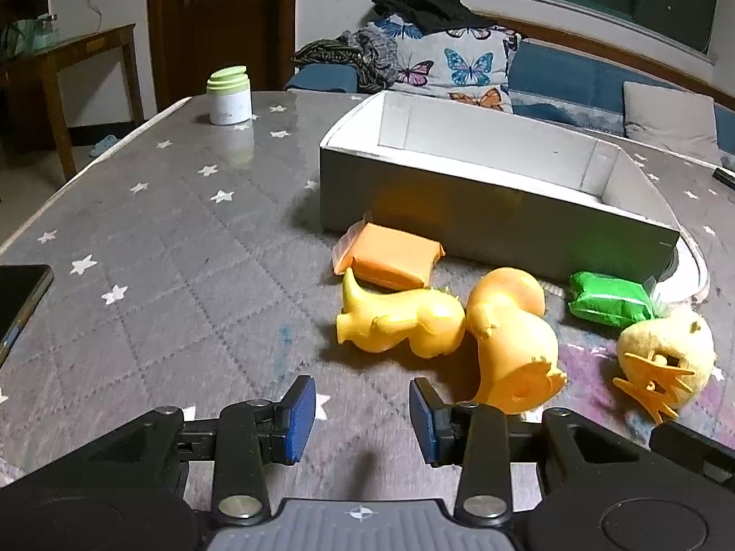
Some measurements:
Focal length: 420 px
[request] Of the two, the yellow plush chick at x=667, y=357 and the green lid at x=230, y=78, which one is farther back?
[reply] The green lid, by depth.
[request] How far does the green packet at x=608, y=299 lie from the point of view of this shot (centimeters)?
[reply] 24.5 cm or so.
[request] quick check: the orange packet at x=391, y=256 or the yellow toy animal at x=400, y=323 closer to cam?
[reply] The yellow toy animal, it seems.
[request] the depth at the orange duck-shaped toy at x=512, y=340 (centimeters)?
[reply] Its depth is about 18.8 cm.
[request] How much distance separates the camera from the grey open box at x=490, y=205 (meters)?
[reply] 0.272 m from the camera.
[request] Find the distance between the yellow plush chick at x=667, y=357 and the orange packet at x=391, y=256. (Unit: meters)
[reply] It comes to 0.186 m.
